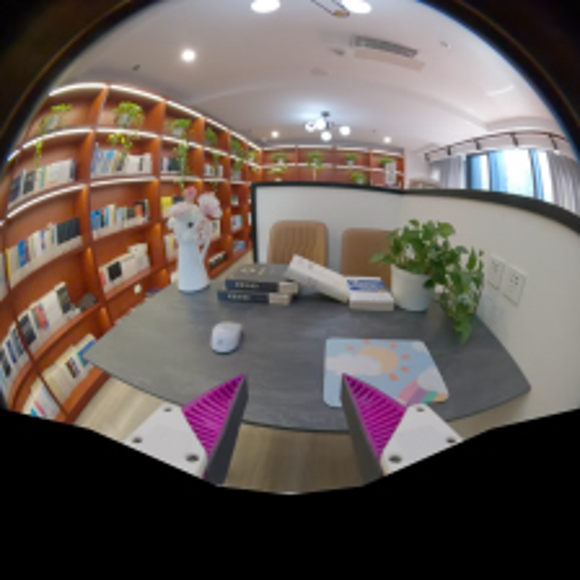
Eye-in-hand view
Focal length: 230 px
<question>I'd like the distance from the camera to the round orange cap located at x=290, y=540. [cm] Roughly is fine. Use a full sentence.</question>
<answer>I can't spot any round orange cap.</answer>
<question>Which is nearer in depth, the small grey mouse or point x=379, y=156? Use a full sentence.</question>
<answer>Between the small grey mouse and point x=379, y=156, the one that comes first in depth is the small grey mouse.</answer>
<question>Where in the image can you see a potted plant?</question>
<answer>x=428, y=262</answer>
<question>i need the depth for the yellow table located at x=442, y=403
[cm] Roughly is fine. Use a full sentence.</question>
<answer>I don't see any yellow table in this image.</answer>
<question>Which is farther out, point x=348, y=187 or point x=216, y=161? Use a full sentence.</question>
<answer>Of point x=348, y=187 and point x=216, y=161, the more distant from the viewpoint is point x=216, y=161.</answer>
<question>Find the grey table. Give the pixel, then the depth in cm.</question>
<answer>x=286, y=358, 46 centimeters</answer>
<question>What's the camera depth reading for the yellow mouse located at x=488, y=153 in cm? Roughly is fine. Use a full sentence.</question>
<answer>I don't see any yellow mouse in this image.</answer>
